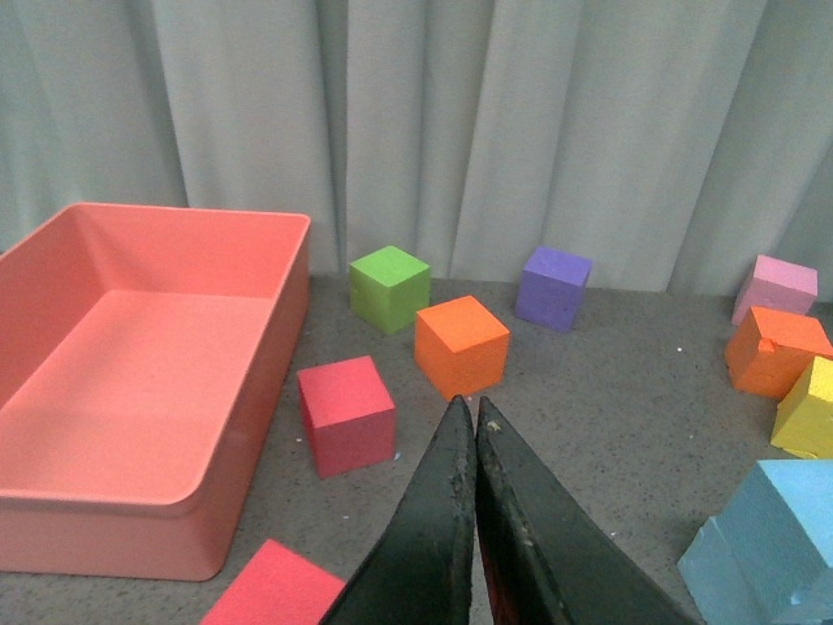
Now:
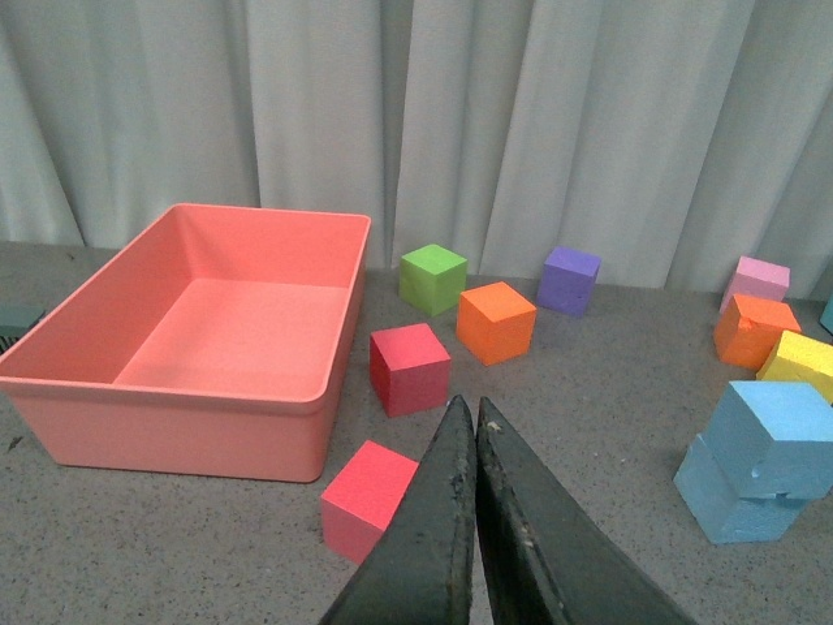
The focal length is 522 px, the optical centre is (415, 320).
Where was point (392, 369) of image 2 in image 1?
[317, 424]
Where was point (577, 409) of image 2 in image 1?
[557, 460]
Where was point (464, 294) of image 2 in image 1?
[421, 314]
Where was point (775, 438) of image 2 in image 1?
[827, 561]
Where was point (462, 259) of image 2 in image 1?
[424, 266]
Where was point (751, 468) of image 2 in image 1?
[790, 591]
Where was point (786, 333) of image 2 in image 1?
[819, 361]
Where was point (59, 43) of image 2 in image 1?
out of view
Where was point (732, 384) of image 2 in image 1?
[761, 465]
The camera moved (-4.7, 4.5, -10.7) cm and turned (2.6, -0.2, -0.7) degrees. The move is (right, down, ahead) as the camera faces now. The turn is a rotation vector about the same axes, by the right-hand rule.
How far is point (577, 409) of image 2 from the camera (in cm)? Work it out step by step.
In image 1: (557, 460)
Lens distortion: small
Without the rotation = (557, 460) rotated by (-2.6, 0.2, 0.7) degrees = (559, 488)
Parallax in y = 488 - 409 = 79 px
Pixels from centre = 488 - 320 = 168 px
Depth = (focal length * move down - pixels from centre * move ahead) / parallax = (522 * 4.5 - 168 * (-10.7)) / 79 = (2349 - (-1797.6)) / 79 = 4146.6 / 79 = 52.5 cm
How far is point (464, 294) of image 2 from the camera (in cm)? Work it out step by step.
In image 1: (421, 314)
Lens distortion: small
Without the rotation = (421, 314) rotated by (-2.6, 0.2, 0.7) degrees = (423, 338)
Parallax in y = 338 - 294 = 44 px
Pixels from centre = 338 - 320 = 18 px
Depth = (focal length * move down - pixels from centre * move ahead) / parallax = (522 * 4.5 - 18 * (-10.7)) / 44 = (2349 - (-192.6)) / 44 = 2541.6 / 44 = 57.8 cm
